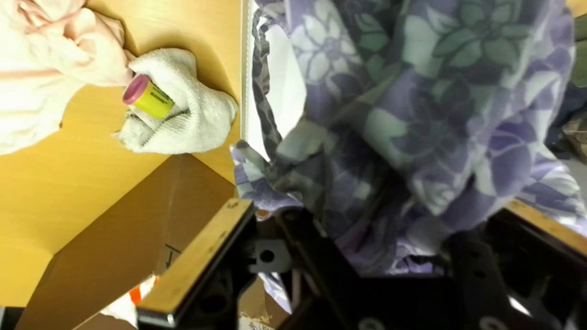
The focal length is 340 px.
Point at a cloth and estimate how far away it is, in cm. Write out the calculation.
Position in the image: (192, 131)
Opposite edges: (171, 153), (189, 52)
Apparent span = √((189 − 171)² + (153 − 52)²) = 103 px
Physical span ≈ 15.5 cm
Depth = focal length × physical span ÷ apparent span = 340 × 15.5 ÷ 103 = 51.2 cm
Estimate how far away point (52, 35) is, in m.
0.437
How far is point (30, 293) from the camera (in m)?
0.851
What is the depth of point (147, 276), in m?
0.417
